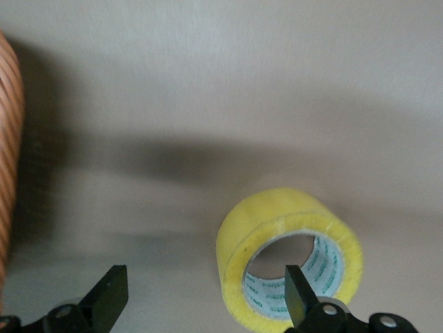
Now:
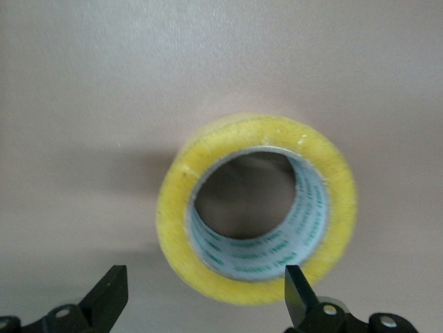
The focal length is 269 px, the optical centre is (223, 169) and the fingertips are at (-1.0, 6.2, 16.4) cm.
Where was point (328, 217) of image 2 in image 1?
[342, 276]
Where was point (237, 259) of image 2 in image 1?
[270, 299]
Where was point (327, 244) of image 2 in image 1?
[339, 294]
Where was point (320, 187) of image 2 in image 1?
[337, 256]
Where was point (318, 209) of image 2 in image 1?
[334, 267]
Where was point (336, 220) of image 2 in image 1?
[348, 278]
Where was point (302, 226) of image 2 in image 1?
[320, 276]
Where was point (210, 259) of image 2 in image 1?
[254, 303]
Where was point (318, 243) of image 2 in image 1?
[333, 293]
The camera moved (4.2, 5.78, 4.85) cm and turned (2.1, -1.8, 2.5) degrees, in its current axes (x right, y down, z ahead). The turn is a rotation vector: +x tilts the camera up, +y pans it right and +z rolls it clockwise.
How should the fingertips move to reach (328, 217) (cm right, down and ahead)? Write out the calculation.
Match in image 1: (342, 276)
Lens distortion: small
Corrected for the turn = (342, 276) rotated by (-2.1, 1.8, -2.5) degrees = (359, 284)
Shift in y = 284 - 217 = 67 px
Pixels from centre = 284 - 169 = 115 px
Depth = (focal length * move down - pixels from centre * move ahead) / shift = (269 * 5.78 - 115 * 4.85) / 67 = (1554.82 - 557.75) / 67 = 997.07 / 67 = 14.9 cm
Right of the camera = (x - centre x) * depth / focal length = (328 - 223) * 14.9 / 269 = 5.8 cm
Down from the camera = (y - centre y) * depth / focal length = (217 - 169) * 14.9 / 269 = 2.7 cm
From the fingertips = (right, down, depth) - fingertips = (5.8, 2.7, 14.9) - (-1.0, 6.2, 16.4) = (6.8, -3.5, -1.5) cm
Between the fingers? no
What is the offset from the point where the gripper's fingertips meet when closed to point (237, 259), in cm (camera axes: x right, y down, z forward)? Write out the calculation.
Match in image 1: (270, 299)
Lens distortion: small
Corrected for the turn = (270, 299) rotated by (-2.1, 1.8, -2.5) degrees = (286, 310)
Shift in y = 310 - 259 = 51 px
Pixels from centre = 310 - 169 = 141 px
Depth = (focal length * move down - pixels from centre * move ahead) / shift = (269 * 5.78 - 141 * 4.85) / 51 = (1554.82 - 683.85) / 51 = 870.97 / 51 = 17.1 cm
Right of the camera = (x - centre x) * depth / focal length = (237 - 223) * 17.1 / 269 = 0.9 cm
Down from the camera = (y - centre y) * depth / focal length = (259 - 169) * 17.1 / 269 = 5.7 cm
From the fingertips = (right, down, depth) - fingertips = (0.9, 5.7, 17.1) - (-1.0, 6.2, 16.4) = (1.9, -0.5, 0.7) cm
Between the fingers? maybe
